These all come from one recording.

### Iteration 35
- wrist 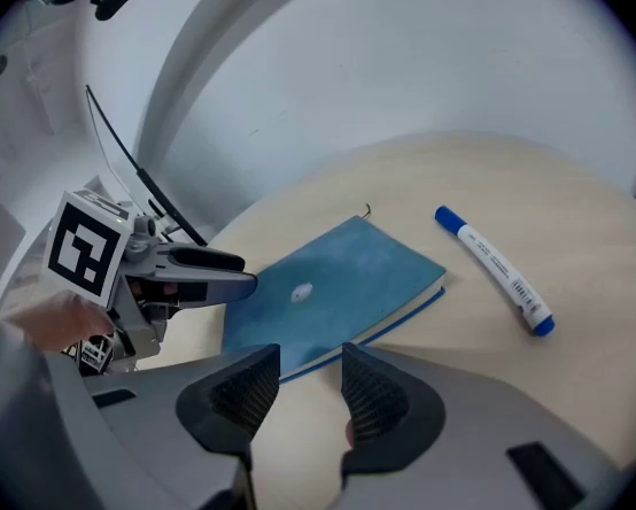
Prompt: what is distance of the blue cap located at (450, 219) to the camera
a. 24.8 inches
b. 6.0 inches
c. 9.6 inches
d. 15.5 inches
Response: b.


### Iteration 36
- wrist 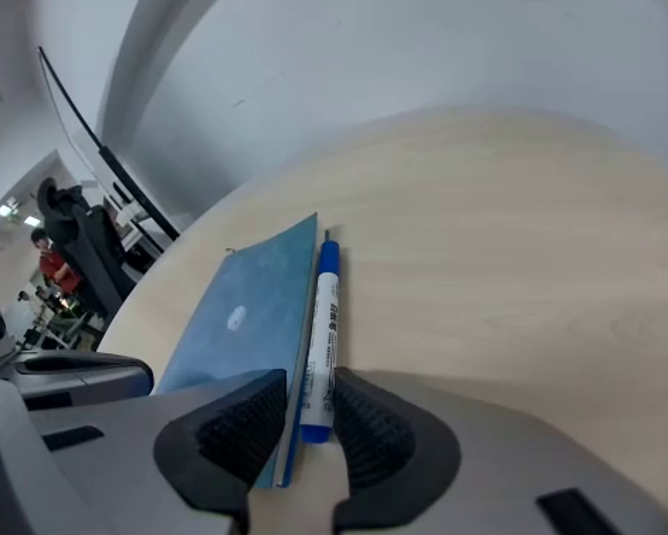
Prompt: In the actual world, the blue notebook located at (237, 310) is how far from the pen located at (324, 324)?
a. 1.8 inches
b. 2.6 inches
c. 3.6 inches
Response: c.

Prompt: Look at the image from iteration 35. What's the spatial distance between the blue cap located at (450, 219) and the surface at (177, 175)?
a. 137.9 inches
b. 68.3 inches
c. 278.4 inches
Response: b.


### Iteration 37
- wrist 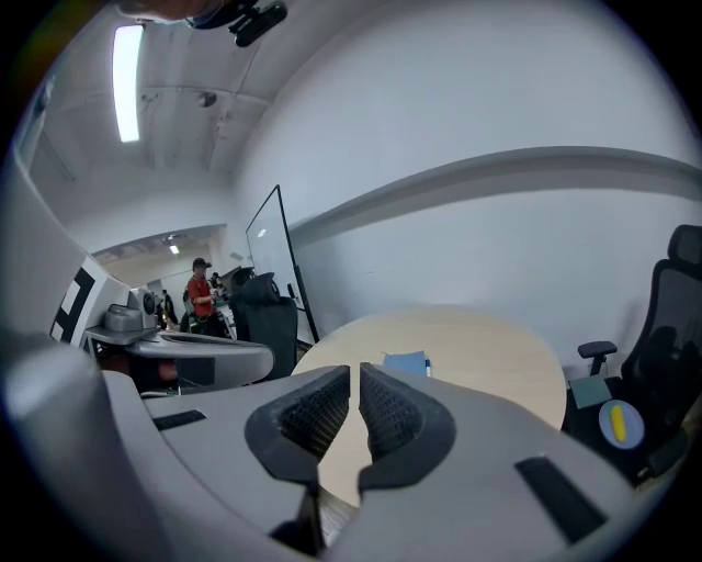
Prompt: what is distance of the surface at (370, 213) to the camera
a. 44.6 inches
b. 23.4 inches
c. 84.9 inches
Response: a.

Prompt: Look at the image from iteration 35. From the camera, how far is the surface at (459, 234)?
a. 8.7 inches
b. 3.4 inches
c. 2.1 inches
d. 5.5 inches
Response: d.

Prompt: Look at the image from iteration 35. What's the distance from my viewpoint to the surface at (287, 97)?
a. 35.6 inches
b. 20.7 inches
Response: b.

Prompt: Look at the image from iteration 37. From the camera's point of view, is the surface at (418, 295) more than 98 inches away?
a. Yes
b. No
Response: b.

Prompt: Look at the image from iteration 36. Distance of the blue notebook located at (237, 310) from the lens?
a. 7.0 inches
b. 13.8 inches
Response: a.

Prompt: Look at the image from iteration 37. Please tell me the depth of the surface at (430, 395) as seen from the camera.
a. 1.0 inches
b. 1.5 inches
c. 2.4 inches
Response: c.

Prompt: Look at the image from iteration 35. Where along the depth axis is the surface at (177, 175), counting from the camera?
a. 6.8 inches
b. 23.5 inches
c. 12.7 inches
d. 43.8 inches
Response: d.

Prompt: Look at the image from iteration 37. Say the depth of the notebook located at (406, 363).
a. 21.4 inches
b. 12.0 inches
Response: a.

